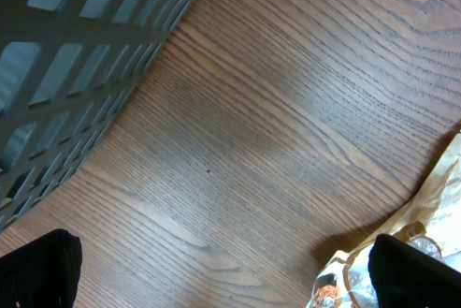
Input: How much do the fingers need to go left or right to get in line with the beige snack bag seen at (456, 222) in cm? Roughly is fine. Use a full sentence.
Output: The sideways correction needed to align the end effector with the beige snack bag seen at (456, 222) is 18 cm right.
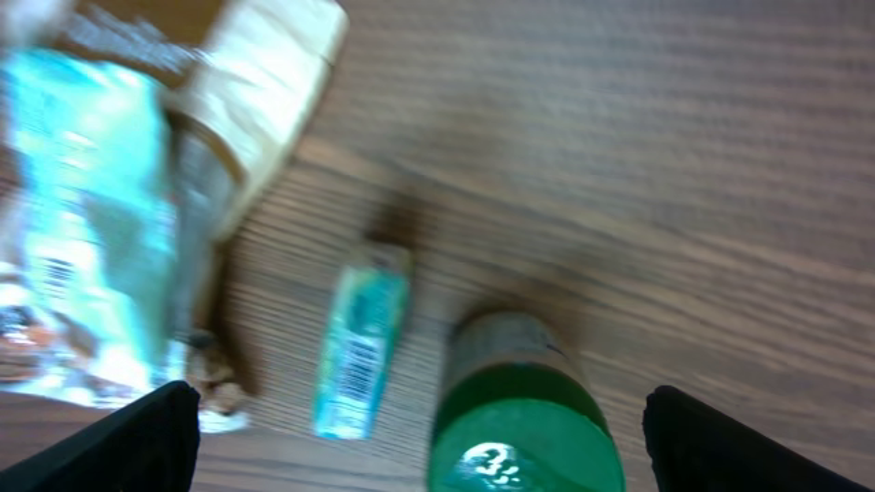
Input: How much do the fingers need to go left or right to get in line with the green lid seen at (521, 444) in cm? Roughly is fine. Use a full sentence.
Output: The sideways correction needed to align the end effector with the green lid seen at (521, 444) is 3 cm right.
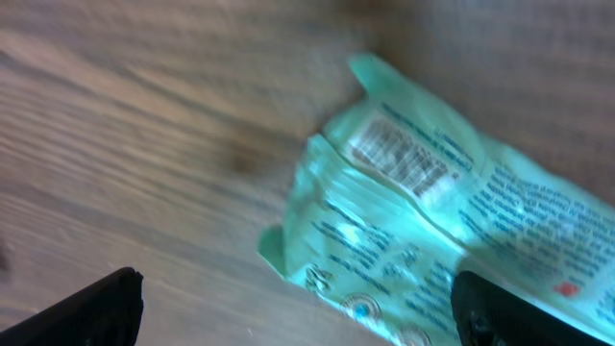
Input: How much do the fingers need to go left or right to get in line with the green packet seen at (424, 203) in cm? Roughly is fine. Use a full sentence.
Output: The sideways correction needed to align the end effector with the green packet seen at (424, 203) is 4 cm right.
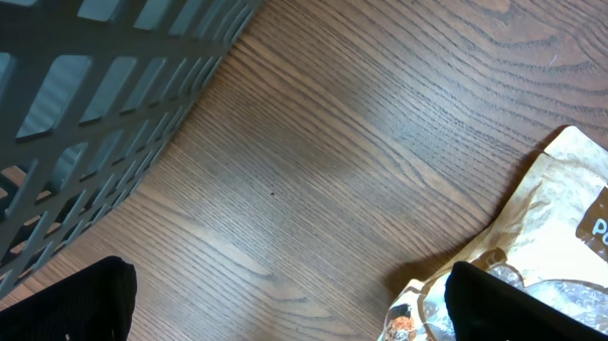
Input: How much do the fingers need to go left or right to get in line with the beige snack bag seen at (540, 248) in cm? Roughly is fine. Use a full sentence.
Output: The sideways correction needed to align the end effector with the beige snack bag seen at (540, 248) is 18 cm right.
